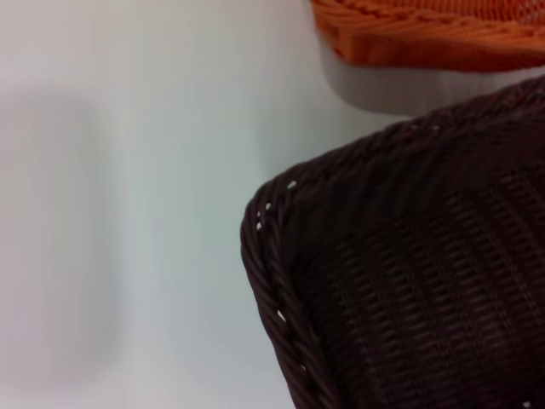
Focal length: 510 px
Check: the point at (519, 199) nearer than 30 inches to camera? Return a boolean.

true

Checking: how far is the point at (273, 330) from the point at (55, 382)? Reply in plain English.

Straight-line distance, the point at (273, 330) to the point at (55, 382): 5.7 inches.

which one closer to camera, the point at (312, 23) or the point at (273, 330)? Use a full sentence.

Of the point at (312, 23) and the point at (273, 330), nearest the camera position is the point at (273, 330).

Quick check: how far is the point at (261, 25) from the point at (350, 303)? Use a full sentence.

The distance of the point at (261, 25) from the point at (350, 303) is about 7.6 inches.

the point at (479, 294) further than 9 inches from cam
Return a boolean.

true

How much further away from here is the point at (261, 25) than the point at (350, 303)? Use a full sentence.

Measured from the camera, the point at (261, 25) sits behind the point at (350, 303) by 2.0 inches.

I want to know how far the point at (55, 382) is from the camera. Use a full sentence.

The depth of the point at (55, 382) is 11.2 inches.

